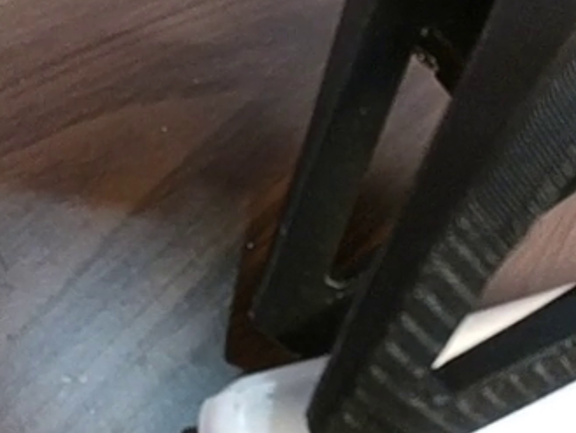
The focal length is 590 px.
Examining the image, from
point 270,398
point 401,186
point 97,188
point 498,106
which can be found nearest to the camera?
point 498,106

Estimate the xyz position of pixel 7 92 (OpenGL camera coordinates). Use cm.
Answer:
(-6.2, 2.8, -12.0)

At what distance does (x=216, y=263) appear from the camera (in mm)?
120

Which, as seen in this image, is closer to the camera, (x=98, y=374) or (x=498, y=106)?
(x=498, y=106)

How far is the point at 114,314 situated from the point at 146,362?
1.1 centimetres

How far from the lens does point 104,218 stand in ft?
0.38

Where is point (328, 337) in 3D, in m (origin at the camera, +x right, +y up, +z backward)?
(0.007, -0.022, -0.108)

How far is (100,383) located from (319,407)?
4.8cm

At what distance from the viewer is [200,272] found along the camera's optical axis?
0.12 meters

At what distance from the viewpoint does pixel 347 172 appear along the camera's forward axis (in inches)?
3.92

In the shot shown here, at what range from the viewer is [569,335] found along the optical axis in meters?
0.07

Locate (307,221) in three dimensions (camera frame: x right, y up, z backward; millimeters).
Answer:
(3, -1, -99)

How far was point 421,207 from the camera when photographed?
6.4 cm

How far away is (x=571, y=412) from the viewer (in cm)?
11.3

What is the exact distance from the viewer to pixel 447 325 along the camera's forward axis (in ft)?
0.21

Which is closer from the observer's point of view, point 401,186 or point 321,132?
point 321,132

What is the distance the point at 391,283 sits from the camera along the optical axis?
0.07 meters

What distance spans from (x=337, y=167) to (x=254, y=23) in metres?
0.07

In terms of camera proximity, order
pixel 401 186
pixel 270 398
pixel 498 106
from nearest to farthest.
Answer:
pixel 498 106 < pixel 270 398 < pixel 401 186

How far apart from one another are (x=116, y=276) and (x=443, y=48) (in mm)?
75

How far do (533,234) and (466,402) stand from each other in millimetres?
102
